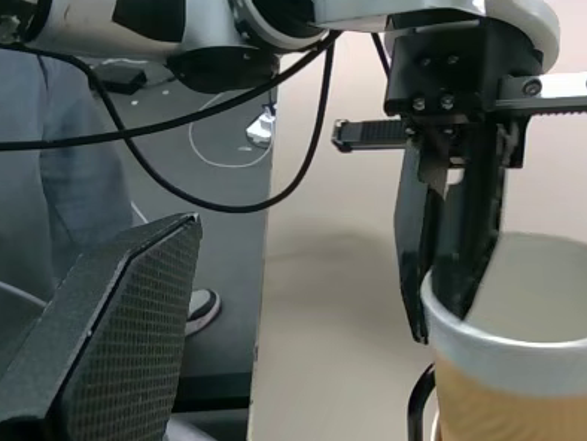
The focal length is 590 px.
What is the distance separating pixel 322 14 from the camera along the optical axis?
0.166 meters

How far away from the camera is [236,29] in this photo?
13.63 inches

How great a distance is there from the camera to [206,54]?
0.350 m

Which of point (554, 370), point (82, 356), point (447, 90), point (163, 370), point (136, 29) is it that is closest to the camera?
point (82, 356)

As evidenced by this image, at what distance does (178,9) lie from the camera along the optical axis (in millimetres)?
343

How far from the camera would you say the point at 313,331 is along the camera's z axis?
377 mm

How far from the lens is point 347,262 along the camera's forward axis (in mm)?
412

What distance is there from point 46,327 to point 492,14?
0.511 ft

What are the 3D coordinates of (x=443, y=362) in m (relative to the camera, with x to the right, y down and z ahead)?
(0.047, 0.044, 0.183)

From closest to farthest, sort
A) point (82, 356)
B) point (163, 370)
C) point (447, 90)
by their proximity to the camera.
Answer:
1. point (82, 356)
2. point (163, 370)
3. point (447, 90)

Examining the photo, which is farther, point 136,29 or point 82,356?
point 136,29

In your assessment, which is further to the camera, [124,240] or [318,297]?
[318,297]

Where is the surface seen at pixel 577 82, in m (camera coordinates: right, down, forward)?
(0.093, -0.045, 0.182)

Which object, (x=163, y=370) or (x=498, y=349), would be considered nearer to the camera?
(x=163, y=370)

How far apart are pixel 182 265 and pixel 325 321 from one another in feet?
0.964

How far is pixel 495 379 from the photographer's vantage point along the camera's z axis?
16.5 centimetres

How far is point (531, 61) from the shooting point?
20.2 cm

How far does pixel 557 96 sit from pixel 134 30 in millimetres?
238

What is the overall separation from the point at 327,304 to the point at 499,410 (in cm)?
22.2

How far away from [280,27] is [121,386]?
291 millimetres

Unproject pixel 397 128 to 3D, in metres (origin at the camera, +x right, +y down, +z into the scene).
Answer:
(0.045, -0.040, 0.251)

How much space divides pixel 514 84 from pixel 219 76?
0.707 ft

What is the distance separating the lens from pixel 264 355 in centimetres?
37.0
